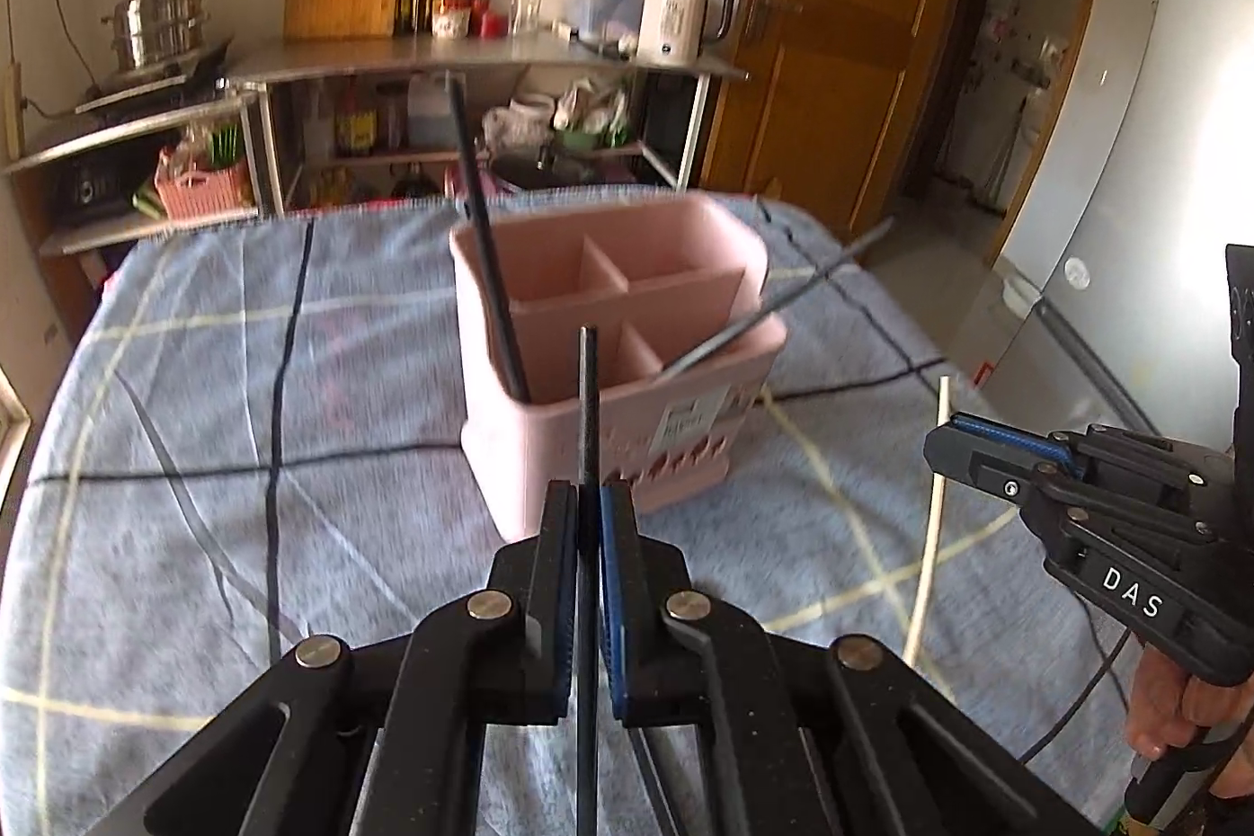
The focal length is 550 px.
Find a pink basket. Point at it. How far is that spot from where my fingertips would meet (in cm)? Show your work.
Where the fingertips would meet: at (591, 497), depth ≈ 13.1 cm
Pink basket: at (700, 253), depth ≈ 31.1 cm
Ahead = object depth - fingertip depth = 31.1 - 13.1 = 18.0 cm
Right of the fingertips ≈ 6.2 cm
Down from the fingertips ≈ -9.2 cm
Distance = sqrt(ahead^2 + right^2 + down^2) = sqrt(18.0^2 + 6.2^2 + (-9.2)^2) = 21.1 cm
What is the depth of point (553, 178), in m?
1.338
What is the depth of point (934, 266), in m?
2.236
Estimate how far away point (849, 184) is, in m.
1.683
